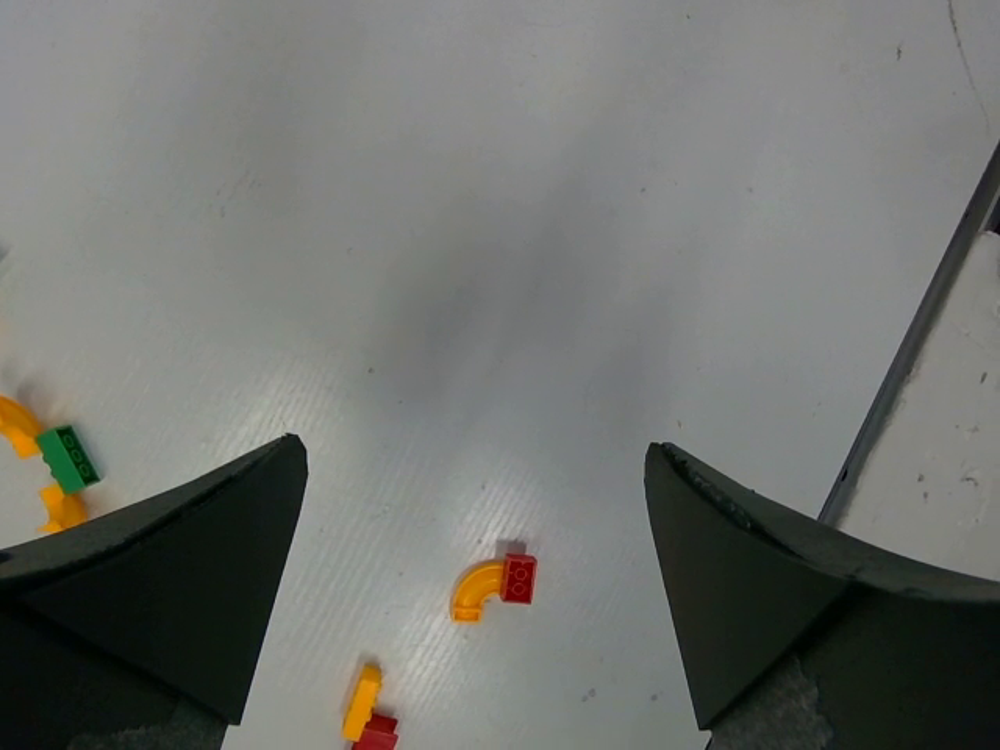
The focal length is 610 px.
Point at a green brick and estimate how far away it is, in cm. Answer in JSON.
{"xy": [71, 467], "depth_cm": 28.7}
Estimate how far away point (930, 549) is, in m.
0.383
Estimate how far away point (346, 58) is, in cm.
32.0
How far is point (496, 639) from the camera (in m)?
0.339
